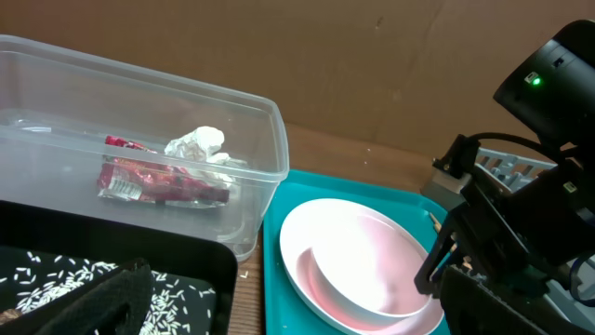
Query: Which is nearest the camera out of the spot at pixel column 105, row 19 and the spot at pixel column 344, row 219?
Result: The spot at pixel column 344, row 219
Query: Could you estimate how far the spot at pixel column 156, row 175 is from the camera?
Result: Approx. 9.2 inches
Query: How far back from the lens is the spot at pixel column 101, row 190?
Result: Approx. 9.3 inches
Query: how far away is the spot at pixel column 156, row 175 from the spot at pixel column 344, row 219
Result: Approx. 9.1 inches
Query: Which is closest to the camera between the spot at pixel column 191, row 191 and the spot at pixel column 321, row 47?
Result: The spot at pixel column 191, row 191
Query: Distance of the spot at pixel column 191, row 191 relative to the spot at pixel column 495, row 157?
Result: Approx. 21.4 inches
